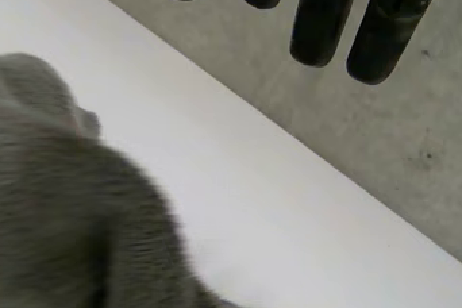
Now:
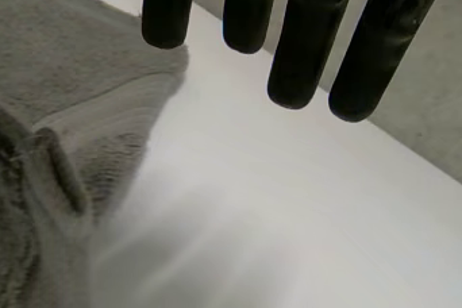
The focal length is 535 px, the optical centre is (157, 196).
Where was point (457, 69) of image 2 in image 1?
out of view
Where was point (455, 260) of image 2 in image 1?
out of view
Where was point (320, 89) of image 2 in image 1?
[432, 244]
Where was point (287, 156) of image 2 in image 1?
out of view
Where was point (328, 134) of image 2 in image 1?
[449, 303]
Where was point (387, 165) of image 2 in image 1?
out of view
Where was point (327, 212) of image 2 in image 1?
out of view
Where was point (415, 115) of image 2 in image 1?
out of view
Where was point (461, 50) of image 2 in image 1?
out of view
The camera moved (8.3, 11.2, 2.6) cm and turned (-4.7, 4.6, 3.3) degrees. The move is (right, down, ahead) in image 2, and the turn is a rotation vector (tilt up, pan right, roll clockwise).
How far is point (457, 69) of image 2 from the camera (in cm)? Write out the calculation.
In image 1: out of view, so can't triangulate
Depth by eye ≈ 56.6 cm
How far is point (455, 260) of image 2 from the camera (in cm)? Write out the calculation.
In image 1: out of view, so can't triangulate
Depth by eye ≈ 46.3 cm
